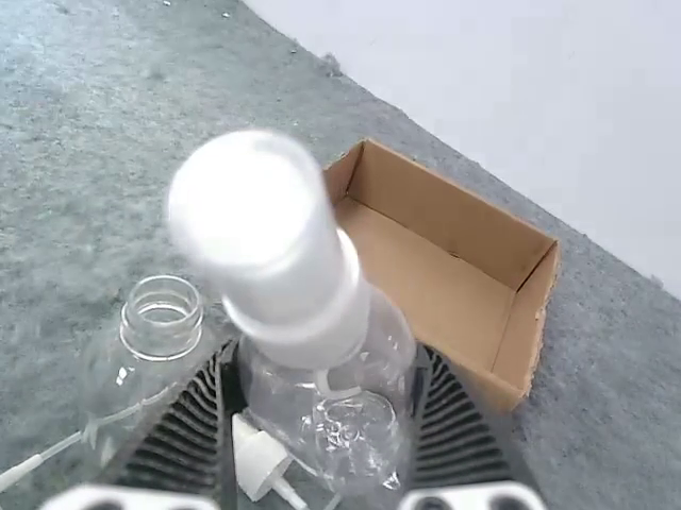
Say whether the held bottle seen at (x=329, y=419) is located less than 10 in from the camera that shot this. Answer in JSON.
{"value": true}
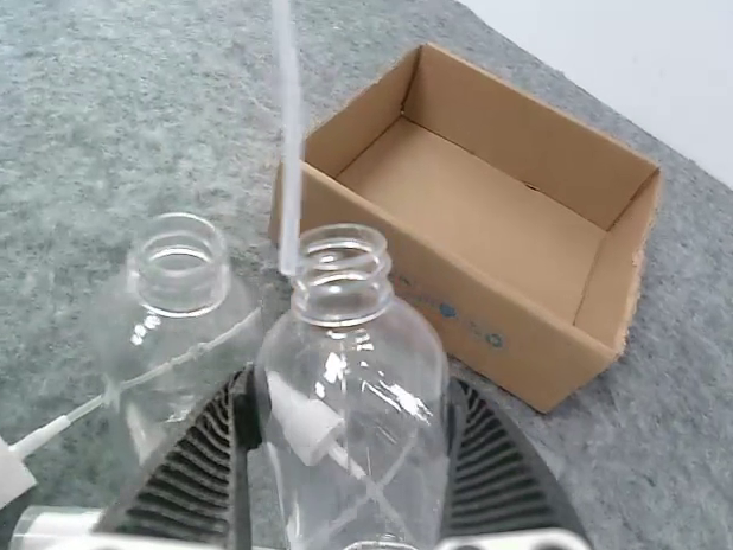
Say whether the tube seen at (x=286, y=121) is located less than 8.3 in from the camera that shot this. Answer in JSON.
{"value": false}
